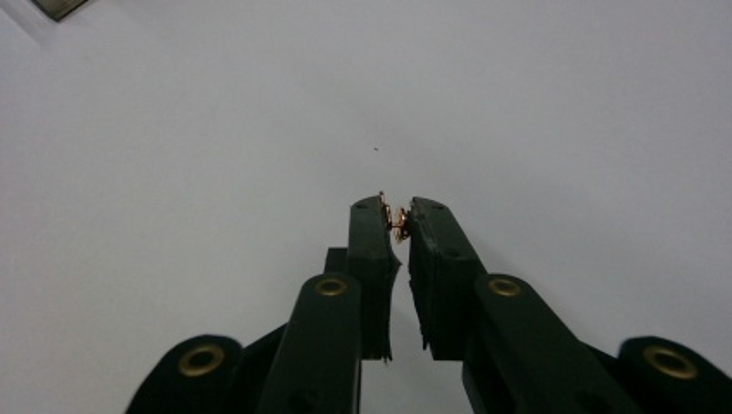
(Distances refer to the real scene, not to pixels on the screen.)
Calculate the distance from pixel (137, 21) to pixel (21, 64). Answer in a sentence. The vector from pixel (137, 21) to pixel (21, 64) has a length of 0.062 metres.
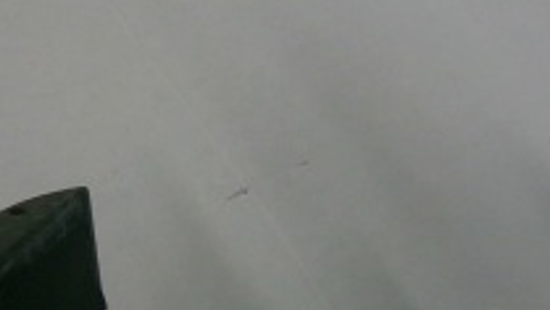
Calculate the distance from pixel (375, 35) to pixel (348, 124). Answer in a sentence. The vector from pixel (375, 35) to pixel (348, 124) has a length of 0.030 metres.
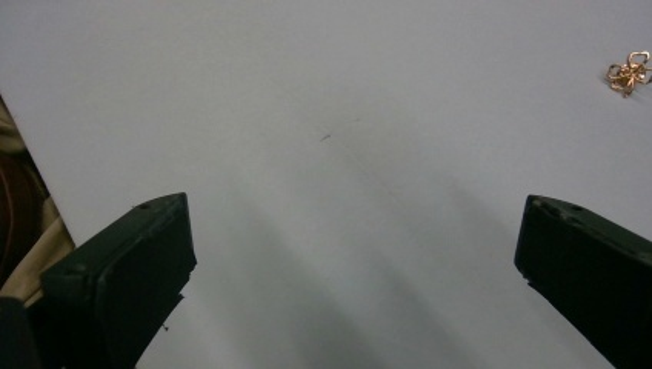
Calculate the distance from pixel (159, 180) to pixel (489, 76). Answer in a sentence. The vector from pixel (159, 180) to pixel (489, 76) has a length of 0.176 metres.
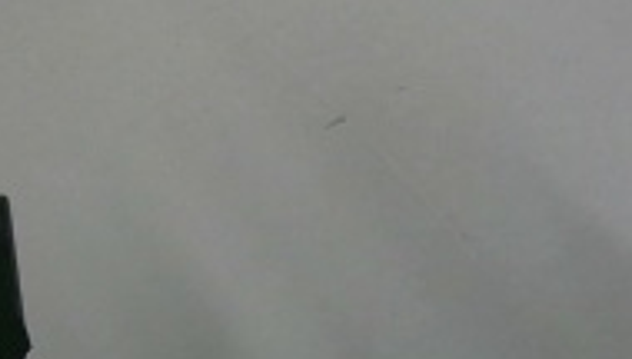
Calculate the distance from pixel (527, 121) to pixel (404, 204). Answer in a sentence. The vector from pixel (527, 121) to pixel (404, 204) has a length of 0.039 metres.
